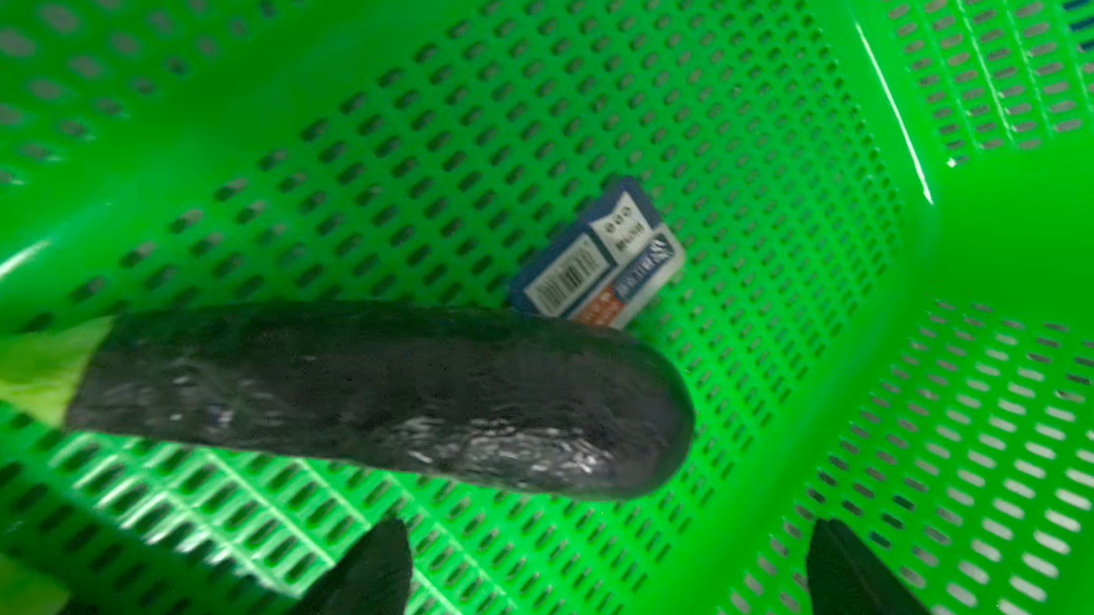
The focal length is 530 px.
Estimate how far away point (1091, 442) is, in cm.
16.0
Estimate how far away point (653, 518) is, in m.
0.181
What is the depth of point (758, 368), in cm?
20.0
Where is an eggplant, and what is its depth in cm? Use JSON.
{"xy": [379, 393], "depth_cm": 11.4}
